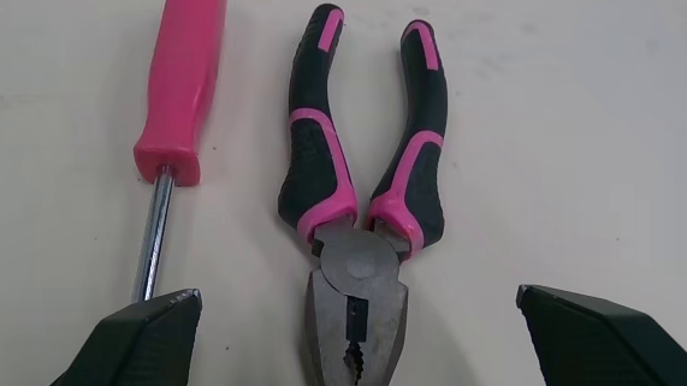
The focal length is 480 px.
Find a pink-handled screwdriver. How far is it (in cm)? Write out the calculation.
Position in the image: (173, 101)
Edge pixels: (143, 131), (197, 140)
Apparent span = sqrt((197 - 143)^2 + (140 - 131)^2) = 55 px
Actual span ≈ 1.6 cm
Distance = focal length * actual span / apparent span = 480 * 1.6 / 55 = 14.0 cm
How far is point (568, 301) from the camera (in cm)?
8.4
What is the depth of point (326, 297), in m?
0.128
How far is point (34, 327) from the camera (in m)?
0.126
